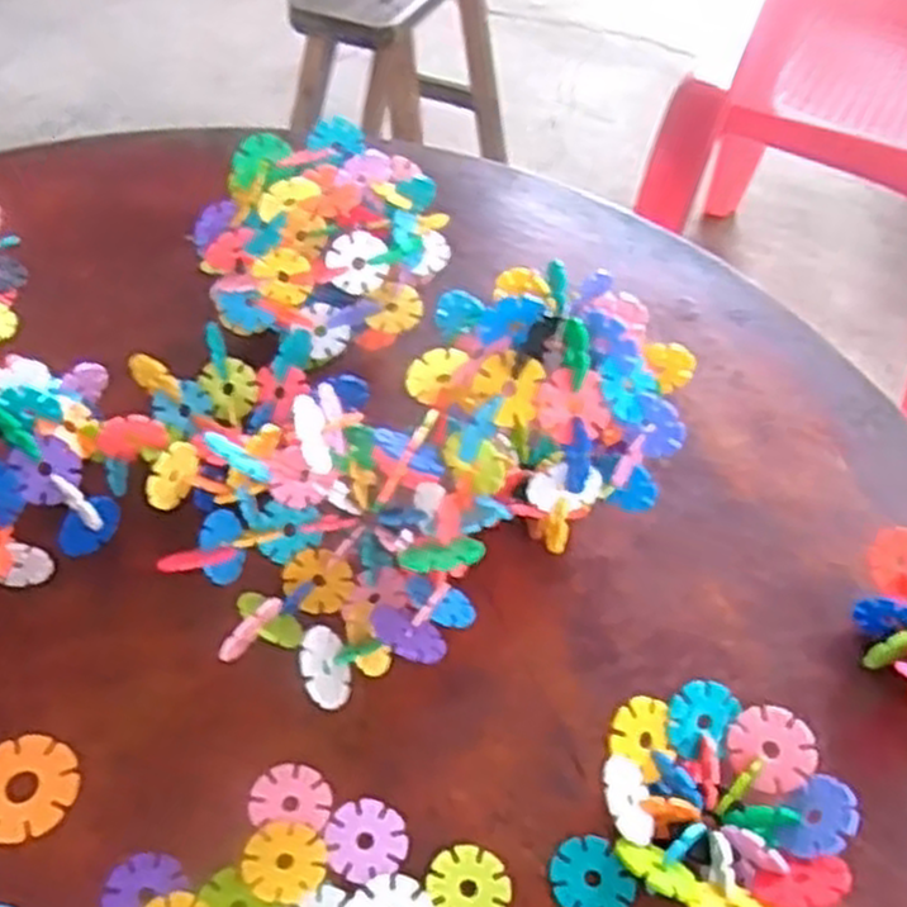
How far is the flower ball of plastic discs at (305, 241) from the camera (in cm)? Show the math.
Edge pixels: (194, 243), (449, 245)
Physical span ≈ 13.9 cm
Apparent span = √((449 - 194)² + (245 - 243)²) = 255 px
Focal length ≈ 990 px
Distance = focal length × physical span / apparent span = 990 × 13.9 / 255 = 54.0 cm
